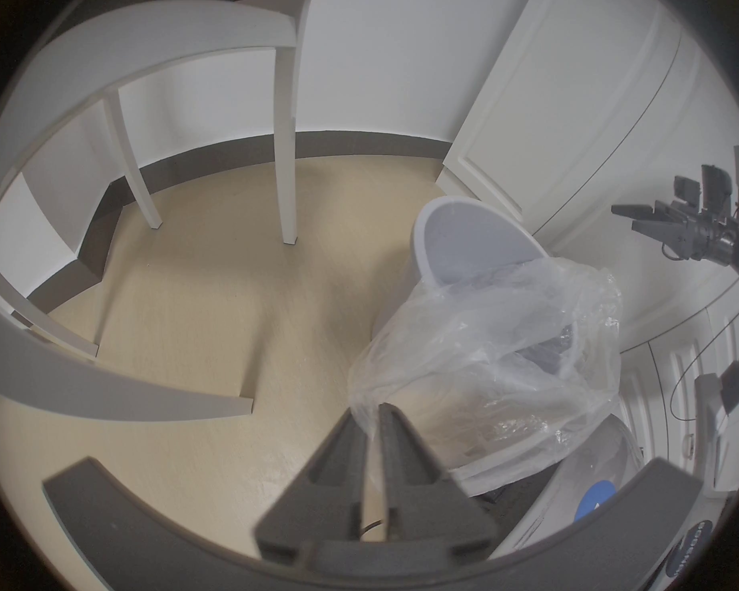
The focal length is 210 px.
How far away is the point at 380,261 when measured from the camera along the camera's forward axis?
465 millimetres

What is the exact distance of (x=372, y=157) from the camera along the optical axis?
70.9 cm

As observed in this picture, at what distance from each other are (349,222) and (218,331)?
37.8 centimetres

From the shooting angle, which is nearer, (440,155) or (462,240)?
(462,240)

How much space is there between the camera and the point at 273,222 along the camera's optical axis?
445 millimetres

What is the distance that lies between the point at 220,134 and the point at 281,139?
0.407 m

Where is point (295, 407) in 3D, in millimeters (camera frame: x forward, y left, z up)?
(285, 116, -174)

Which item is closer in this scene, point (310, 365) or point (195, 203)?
point (310, 365)

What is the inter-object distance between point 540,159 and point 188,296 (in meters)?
0.855

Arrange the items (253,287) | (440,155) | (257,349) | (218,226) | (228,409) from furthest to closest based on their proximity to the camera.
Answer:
1. (440,155)
2. (218,226)
3. (253,287)
4. (257,349)
5. (228,409)

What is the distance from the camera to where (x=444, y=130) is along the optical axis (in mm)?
730

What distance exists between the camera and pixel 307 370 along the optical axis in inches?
12.50

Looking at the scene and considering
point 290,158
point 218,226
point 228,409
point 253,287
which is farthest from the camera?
point 218,226

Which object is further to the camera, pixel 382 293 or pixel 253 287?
pixel 382 293

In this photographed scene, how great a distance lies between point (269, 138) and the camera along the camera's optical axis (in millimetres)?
493

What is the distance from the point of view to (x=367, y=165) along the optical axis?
66.9cm

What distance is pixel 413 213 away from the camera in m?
0.591

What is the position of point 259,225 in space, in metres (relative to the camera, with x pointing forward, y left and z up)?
(0.432, 0.255, 0.164)

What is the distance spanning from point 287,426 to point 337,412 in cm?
8.0

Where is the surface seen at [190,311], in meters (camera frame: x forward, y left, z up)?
(0.306, 0.331, -0.028)

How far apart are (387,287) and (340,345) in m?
0.160

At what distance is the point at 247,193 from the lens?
1.553ft

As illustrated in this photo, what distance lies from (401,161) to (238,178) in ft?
2.005
